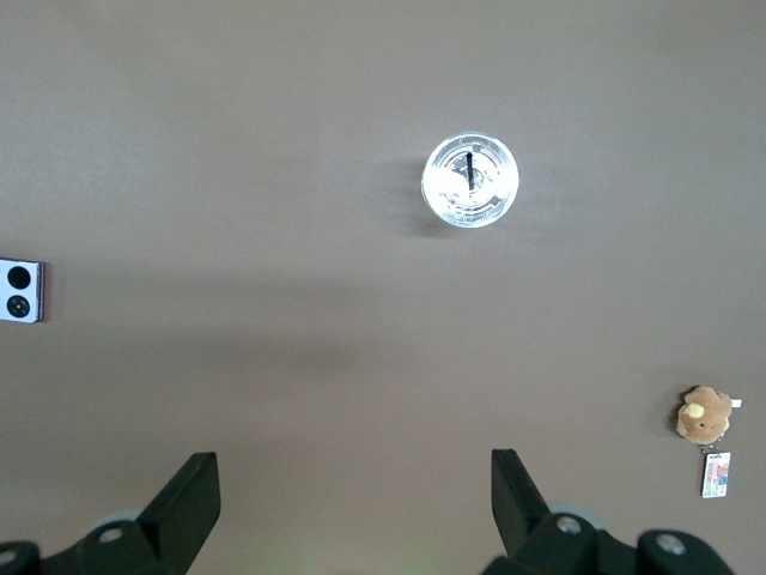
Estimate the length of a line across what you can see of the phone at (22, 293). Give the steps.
True size ~ 8.7 cm
Edge pixels: (22, 260), (22, 322)
Size in pixels = 322 - 260 = 62 px
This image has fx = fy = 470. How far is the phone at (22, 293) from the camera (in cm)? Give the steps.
Distance = focal length * true size / size in pixels = 470 * 8.7 / 62 = 66.0 cm
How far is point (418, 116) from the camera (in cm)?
60.4
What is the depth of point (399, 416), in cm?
66.4
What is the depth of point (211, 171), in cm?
61.9
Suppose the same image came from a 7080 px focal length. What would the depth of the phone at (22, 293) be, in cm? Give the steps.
Distance = focal length * true size / size in pixels = 7080 * 8.7 / 62 = 993.5 cm
